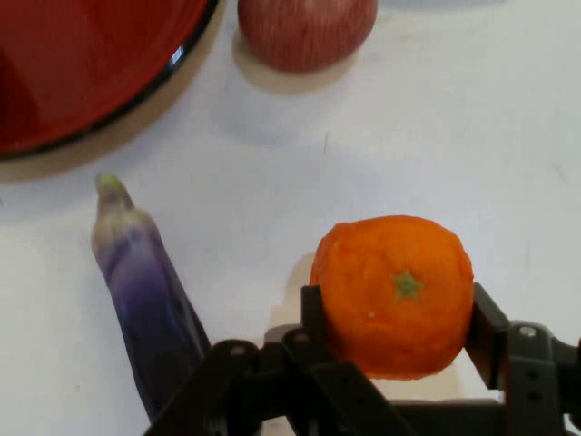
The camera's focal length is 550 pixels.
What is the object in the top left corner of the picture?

A red plate with a dark rim

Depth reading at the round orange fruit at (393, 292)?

154 millimetres.

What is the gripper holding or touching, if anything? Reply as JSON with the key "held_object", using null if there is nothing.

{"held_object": "orange fruit"}

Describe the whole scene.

A dark gripper is over a white surface with an orange fruit between its fingers. A long purple eggplant lies on the left, and a red dish with a dark rim is partly in view at the top left. A reddish round fruit sits at the top edge of the picture.

